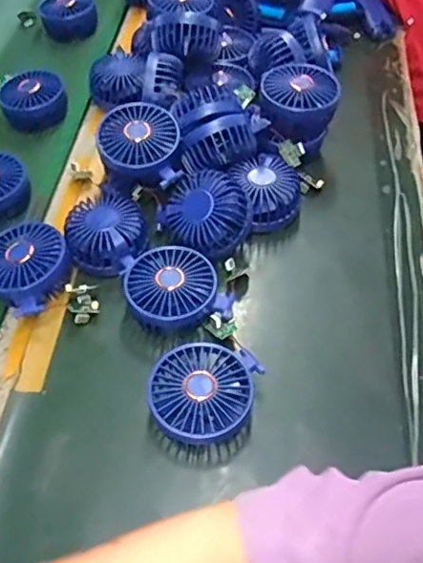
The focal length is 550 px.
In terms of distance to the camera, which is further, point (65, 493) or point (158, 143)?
point (158, 143)

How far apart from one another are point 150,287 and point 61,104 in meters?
0.354

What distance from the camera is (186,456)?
18.57 inches

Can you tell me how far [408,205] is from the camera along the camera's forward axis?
63.0 centimetres

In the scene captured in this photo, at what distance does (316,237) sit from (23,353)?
32.7 centimetres

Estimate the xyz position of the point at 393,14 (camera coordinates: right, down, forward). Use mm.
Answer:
(263, -385, 829)

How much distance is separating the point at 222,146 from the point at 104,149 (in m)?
0.122

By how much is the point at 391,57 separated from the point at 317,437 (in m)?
0.566

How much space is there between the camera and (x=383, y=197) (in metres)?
0.638

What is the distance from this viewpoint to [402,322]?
0.540m

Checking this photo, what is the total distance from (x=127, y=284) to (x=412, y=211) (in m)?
0.328

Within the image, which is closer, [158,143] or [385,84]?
[158,143]

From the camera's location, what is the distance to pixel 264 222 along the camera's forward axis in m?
0.594

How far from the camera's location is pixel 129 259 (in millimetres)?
559

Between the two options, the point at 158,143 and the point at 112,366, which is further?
the point at 158,143

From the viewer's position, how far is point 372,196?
0.639 m

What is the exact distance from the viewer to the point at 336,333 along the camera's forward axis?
54.3 cm

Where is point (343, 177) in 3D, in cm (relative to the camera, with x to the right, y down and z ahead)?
(15.4, -12.2, 66.0)

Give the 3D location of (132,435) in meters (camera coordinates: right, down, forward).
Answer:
(-0.069, 0.135, 0.477)

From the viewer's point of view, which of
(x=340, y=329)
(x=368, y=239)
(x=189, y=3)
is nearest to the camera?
(x=340, y=329)

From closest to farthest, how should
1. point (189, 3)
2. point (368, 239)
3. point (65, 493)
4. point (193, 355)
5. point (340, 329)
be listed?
point (65, 493)
point (193, 355)
point (340, 329)
point (368, 239)
point (189, 3)

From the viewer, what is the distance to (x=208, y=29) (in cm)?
65.7

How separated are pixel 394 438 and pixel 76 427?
277 millimetres
